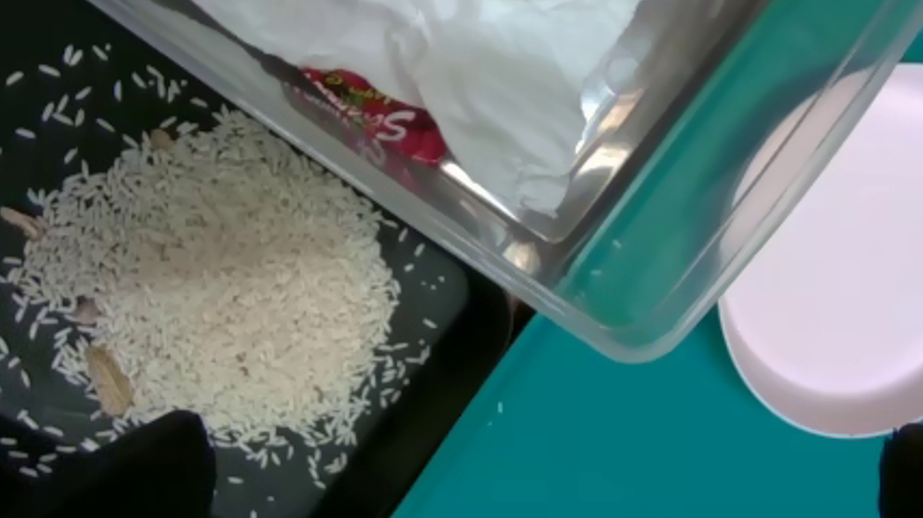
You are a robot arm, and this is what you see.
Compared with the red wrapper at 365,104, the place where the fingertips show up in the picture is lower.
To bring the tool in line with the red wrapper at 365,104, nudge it left.
